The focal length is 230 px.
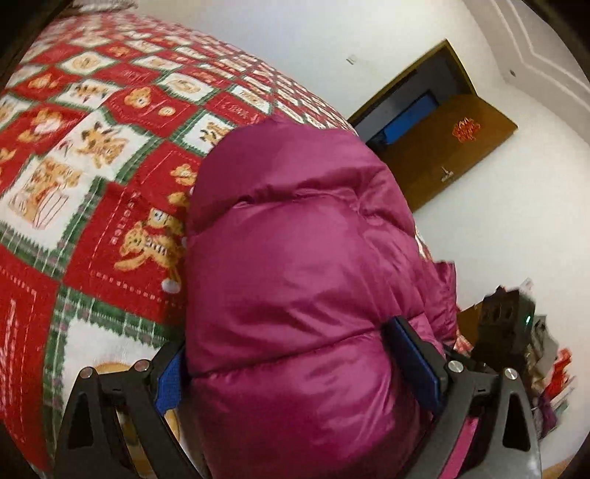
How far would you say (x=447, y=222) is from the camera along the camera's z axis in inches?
66.98

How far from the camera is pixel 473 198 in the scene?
151.3 centimetres

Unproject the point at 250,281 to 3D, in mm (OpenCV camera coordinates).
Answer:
(-16, 10, 78)

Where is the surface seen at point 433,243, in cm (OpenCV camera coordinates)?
(122.0, -9.3, 178.0)

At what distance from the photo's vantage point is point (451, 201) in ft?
5.610

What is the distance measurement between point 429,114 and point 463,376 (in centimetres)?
283.2

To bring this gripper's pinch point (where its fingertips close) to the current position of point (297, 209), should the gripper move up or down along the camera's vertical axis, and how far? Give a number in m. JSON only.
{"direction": "up", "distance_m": 0.052}

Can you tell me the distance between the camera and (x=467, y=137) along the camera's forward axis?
152.1cm

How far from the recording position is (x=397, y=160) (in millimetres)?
2193

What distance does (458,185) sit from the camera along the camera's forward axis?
1671 mm

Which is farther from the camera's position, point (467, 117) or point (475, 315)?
point (467, 117)

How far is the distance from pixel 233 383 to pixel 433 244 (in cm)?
211.4

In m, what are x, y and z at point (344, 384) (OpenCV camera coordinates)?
(0.016, 0.045, 0.067)

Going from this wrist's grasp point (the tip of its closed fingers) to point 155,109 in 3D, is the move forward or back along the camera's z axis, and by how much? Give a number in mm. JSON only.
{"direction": "forward", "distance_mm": 46}

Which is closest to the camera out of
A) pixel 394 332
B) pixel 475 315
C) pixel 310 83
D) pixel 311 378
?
pixel 311 378

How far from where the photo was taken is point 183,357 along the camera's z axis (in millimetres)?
81

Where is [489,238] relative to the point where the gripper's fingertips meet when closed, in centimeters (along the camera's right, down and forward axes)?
(153.1, -15.3, 119.6)

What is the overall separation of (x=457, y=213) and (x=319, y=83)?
1.631 meters

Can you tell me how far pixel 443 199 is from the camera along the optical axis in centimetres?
179.0

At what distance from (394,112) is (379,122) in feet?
1.089

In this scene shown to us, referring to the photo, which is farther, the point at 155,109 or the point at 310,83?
the point at 310,83

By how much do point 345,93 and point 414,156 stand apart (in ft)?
3.251

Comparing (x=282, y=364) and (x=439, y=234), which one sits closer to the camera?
(x=282, y=364)

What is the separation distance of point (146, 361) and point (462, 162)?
7.728ft

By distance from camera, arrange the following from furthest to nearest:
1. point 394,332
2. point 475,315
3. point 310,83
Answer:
point 310,83 → point 475,315 → point 394,332

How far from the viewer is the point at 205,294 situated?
0.268 ft

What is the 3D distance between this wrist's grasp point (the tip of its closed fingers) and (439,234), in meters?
2.072
